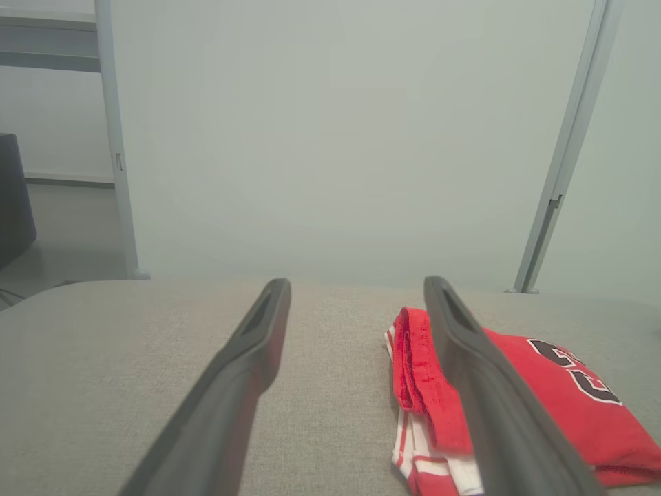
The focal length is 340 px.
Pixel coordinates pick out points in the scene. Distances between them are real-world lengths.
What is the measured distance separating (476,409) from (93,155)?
3.244 m

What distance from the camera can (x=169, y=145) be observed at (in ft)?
2.412

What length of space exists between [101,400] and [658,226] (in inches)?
48.07

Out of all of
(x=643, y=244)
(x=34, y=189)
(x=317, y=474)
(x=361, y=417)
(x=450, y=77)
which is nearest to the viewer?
(x=317, y=474)

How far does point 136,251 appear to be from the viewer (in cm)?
81.6

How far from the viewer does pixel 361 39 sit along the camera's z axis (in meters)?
0.674

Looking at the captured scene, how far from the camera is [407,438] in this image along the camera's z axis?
0.820ft

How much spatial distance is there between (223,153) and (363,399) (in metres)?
0.614

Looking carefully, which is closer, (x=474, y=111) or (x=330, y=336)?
(x=330, y=336)

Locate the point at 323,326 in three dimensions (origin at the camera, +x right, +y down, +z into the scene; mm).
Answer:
(-8, 94, 401)

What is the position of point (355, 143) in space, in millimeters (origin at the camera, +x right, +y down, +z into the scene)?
(56, -225, 741)

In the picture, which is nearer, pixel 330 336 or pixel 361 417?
pixel 361 417

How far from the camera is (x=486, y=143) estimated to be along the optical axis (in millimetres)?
746

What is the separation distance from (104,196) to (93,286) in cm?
234.1

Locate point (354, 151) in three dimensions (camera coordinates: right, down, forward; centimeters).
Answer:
(5.4, -21.0, 74.6)

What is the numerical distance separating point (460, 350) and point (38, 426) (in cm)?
33.1

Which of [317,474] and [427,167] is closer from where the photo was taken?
[317,474]

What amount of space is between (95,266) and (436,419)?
1.645 meters

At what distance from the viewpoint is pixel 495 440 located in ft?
0.183

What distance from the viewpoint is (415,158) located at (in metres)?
0.754

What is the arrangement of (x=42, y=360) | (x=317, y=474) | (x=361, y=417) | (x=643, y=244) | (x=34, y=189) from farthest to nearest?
(x=34, y=189)
(x=643, y=244)
(x=42, y=360)
(x=361, y=417)
(x=317, y=474)

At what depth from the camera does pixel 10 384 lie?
30.1 cm

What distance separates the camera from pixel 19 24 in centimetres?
70.8
